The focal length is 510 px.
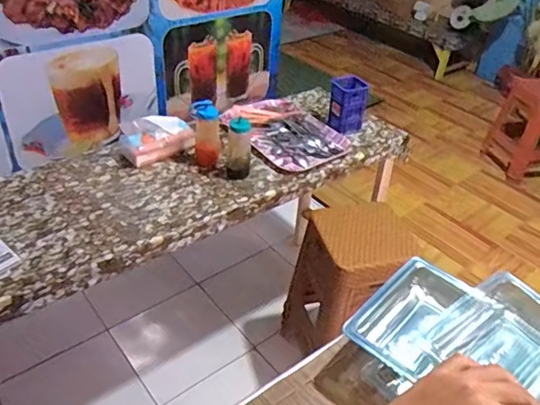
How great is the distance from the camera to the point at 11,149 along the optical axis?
1.740 m

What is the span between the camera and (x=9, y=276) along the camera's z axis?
1114 mm

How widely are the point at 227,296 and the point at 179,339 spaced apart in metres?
0.283

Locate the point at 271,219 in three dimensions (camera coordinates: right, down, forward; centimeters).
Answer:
(0.6, 7.3, 215.5)

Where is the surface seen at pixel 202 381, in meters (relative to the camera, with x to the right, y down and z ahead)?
(-0.241, 0.644, 1.848)

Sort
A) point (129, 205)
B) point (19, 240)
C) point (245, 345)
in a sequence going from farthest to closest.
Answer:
point (245, 345), point (129, 205), point (19, 240)

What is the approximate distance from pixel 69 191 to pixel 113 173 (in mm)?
134

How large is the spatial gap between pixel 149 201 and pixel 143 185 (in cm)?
8.8

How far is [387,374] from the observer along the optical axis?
604mm

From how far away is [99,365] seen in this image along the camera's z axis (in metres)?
1.967

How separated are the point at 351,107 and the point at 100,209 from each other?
0.853 m

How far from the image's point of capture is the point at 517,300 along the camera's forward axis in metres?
0.599

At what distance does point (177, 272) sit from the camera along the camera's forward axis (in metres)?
2.013

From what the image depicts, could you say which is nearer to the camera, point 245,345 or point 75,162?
point 75,162

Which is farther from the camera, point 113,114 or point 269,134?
point 113,114

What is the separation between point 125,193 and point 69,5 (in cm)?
76.0

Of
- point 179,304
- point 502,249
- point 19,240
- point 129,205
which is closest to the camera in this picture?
point 19,240

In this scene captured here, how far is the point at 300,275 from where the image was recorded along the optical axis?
6.000 feet

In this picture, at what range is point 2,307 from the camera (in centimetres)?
107.3

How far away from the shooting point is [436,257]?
7.884ft

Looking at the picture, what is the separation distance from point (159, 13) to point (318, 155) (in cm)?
86.0

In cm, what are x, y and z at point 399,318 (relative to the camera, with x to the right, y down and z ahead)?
(16.6, 14.8, 65.0)

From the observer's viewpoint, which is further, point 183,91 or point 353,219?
point 183,91
